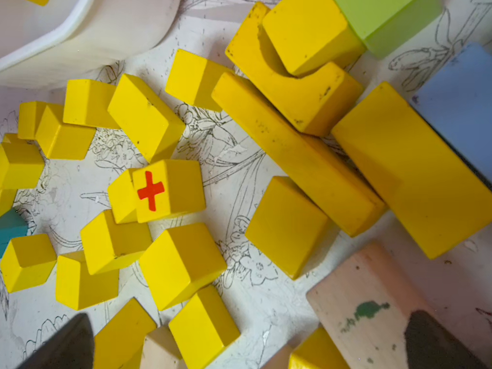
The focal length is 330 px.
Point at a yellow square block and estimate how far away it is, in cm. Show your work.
Position in the image: (203, 326)
Opposite edges: (176, 344), (230, 314)
Apparent span = sqrt((230 - 176)^2 + (344 - 314)^2) = 62 px
Actual span: about 3.4 cm
Depth = focal length * actual span / apparent span = 330 * 3.4 / 62 = 18.1 cm
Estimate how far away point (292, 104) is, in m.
0.141
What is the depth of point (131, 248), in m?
0.208
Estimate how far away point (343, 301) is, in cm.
12.3
